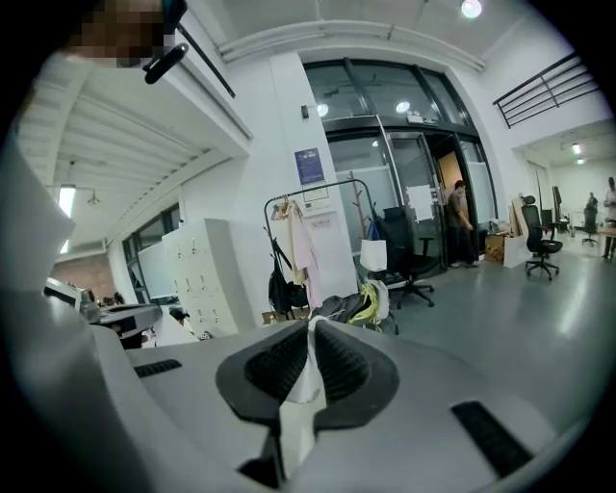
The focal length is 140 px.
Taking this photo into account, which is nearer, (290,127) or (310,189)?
(310,189)

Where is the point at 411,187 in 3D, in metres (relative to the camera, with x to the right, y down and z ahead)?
(1.546, -0.956, 1.919)

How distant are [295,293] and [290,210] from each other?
0.805 meters

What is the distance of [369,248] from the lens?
1.295m

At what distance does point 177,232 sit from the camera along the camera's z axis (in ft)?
4.668

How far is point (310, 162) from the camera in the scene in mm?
1650

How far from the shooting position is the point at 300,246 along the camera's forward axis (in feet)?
3.801

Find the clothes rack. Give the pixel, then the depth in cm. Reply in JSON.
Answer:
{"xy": [299, 237], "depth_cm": 116.0}

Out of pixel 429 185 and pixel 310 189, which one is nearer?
pixel 310 189

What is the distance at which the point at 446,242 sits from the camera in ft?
6.420

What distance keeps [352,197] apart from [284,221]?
3.417ft

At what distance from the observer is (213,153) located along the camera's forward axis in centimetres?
160.6

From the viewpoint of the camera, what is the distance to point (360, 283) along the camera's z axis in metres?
1.978

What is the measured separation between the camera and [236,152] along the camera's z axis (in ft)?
5.040

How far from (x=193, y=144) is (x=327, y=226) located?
2.105 meters

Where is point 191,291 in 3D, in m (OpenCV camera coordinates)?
(-1.561, 0.551, 1.514)

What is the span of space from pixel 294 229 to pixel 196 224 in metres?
1.200

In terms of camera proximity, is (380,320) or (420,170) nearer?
(380,320)
